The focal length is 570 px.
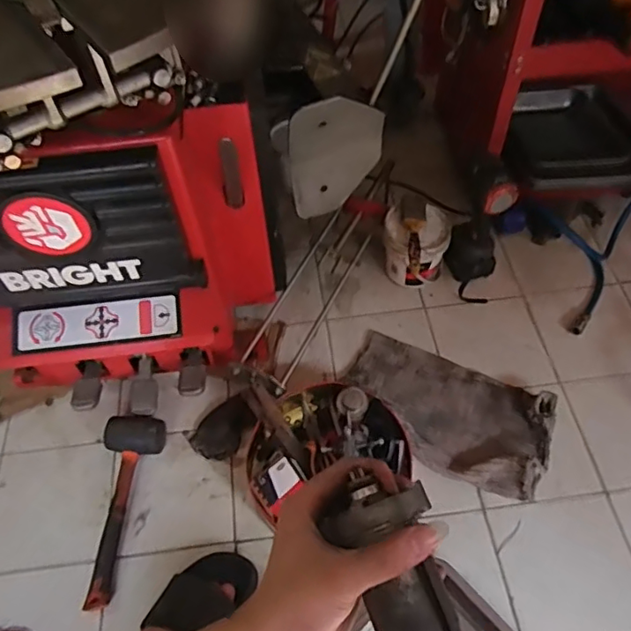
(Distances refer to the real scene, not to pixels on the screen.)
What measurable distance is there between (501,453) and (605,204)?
0.64 m

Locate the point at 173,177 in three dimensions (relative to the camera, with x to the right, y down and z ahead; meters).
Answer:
(-0.172, -0.166, 0.682)

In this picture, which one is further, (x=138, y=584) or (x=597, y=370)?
(x=597, y=370)

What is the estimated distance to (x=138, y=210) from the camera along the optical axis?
0.69m

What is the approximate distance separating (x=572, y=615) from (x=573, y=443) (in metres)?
0.27

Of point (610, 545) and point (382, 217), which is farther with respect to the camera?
point (382, 217)

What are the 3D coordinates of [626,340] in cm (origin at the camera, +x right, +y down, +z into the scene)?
(56.6, 4.6, 103.3)

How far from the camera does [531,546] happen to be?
86.0 cm

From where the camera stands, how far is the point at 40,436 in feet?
3.21

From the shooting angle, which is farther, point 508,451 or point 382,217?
point 382,217

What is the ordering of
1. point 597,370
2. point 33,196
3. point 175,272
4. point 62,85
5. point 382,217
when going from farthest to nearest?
1. point 382,217
2. point 597,370
3. point 175,272
4. point 33,196
5. point 62,85

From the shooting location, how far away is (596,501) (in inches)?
35.20

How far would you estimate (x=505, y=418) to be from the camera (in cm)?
96.6

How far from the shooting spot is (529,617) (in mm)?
797

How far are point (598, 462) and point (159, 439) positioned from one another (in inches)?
28.50

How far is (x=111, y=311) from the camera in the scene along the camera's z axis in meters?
0.82

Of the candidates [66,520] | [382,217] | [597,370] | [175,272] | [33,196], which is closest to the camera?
[33,196]

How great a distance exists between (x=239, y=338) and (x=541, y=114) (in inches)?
34.35

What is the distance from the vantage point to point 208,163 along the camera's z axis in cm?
78.0

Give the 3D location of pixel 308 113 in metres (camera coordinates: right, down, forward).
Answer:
(-0.010, -0.298, 0.834)

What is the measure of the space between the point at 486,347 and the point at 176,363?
22.69 inches

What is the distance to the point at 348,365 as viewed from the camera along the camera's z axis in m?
1.05

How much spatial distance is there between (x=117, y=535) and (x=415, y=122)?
3.644 ft
